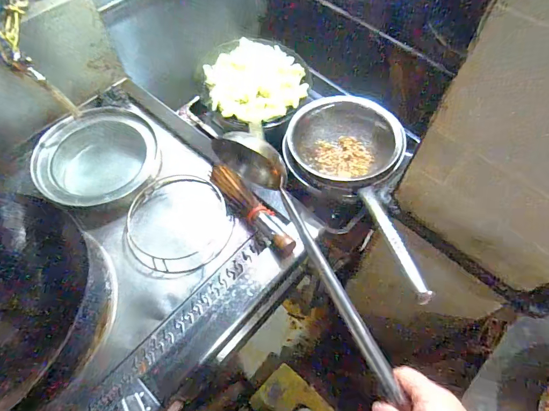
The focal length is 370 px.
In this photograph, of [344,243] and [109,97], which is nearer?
[344,243]

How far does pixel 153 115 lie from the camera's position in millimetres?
1086

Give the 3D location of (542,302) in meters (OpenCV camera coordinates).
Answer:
(0.480, 0.174, 0.662)

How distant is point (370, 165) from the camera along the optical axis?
87.7cm

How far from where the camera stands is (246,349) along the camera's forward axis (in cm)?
145.0

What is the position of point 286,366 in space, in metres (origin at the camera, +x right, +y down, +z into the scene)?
(0.041, 0.574, 1.315)

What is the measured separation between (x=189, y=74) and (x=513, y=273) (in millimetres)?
1146

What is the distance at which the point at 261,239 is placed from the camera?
87.3 cm

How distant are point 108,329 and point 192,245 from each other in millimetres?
244

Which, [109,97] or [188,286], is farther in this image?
[109,97]

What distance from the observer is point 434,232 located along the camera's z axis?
766mm

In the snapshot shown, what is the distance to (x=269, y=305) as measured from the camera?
1.003m

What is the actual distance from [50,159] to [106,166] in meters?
0.158

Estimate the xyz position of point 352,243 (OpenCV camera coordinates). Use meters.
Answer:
(0.187, 0.091, 0.888)

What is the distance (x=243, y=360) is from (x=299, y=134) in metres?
0.960

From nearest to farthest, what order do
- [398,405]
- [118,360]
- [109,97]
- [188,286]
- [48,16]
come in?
[398,405] < [118,360] < [188,286] < [48,16] < [109,97]

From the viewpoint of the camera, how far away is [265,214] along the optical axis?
83.6 cm

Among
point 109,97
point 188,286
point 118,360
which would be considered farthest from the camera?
point 109,97

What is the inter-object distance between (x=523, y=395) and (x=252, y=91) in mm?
877

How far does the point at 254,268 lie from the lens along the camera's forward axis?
830mm

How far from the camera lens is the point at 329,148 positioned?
0.913 m

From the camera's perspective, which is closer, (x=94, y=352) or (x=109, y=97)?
(x=94, y=352)

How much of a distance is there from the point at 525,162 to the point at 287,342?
1.144 m
